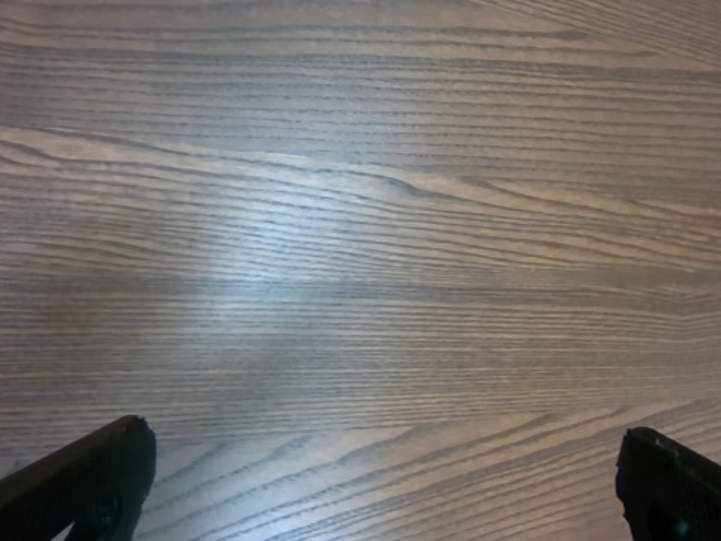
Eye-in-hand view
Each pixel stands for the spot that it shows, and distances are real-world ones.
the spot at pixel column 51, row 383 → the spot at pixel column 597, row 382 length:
35.5 centimeters
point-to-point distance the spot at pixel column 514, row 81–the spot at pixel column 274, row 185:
18.6 centimeters
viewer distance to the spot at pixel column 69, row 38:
25.4 centimeters
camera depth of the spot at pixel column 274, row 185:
28.7 centimeters
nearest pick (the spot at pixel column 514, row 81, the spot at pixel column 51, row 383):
The spot at pixel column 51, row 383
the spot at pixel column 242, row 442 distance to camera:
28.3 centimeters
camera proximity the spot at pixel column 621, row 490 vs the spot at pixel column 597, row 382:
The spot at pixel column 621, row 490
